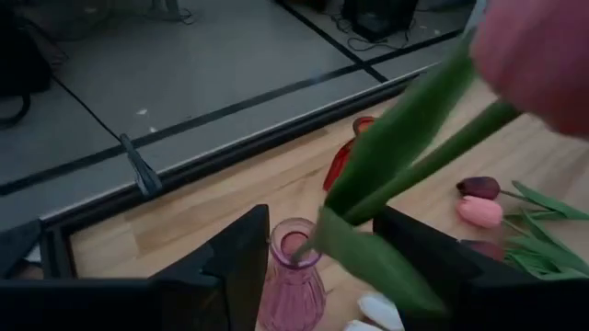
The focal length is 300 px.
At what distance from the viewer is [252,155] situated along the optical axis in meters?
0.421

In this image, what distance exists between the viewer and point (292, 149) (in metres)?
0.433

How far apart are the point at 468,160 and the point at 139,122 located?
5.374 feet

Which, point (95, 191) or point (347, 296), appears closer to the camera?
point (347, 296)

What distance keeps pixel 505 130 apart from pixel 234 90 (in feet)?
5.200

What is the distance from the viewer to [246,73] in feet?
6.404

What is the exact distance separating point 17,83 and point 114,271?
1.928m

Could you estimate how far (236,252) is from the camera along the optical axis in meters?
0.069

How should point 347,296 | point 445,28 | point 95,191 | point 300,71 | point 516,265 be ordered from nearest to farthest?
1. point 347,296
2. point 516,265
3. point 95,191
4. point 300,71
5. point 445,28

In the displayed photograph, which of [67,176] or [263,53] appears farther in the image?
[263,53]

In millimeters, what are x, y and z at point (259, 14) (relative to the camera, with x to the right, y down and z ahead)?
(-303, -1280, 2463)

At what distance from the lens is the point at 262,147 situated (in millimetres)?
424

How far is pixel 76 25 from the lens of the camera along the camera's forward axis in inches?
86.54

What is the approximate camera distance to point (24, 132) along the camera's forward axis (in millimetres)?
1514

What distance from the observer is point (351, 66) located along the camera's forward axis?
2066mm

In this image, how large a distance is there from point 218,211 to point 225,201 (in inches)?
0.58

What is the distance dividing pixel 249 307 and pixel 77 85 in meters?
2.206

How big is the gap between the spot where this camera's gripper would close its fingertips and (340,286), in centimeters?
23.3

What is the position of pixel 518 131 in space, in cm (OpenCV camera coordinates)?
(36.5, -6.1, 48.4)

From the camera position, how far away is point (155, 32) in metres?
2.197

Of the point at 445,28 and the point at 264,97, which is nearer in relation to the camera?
the point at 264,97

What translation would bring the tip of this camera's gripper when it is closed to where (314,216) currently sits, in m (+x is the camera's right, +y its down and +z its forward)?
(0.012, 0.040, 0.255)

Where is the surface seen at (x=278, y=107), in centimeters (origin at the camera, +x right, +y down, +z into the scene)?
(-10.7, -36.2, 176.5)

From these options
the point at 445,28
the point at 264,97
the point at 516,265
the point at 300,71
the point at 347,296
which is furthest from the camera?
the point at 445,28

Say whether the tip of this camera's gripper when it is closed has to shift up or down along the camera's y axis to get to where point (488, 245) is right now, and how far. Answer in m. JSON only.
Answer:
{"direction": "down", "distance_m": 0.066}

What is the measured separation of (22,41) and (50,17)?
0.991 m

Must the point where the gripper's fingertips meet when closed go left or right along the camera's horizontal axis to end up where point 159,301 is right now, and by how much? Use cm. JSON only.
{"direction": "left", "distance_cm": 2.7}
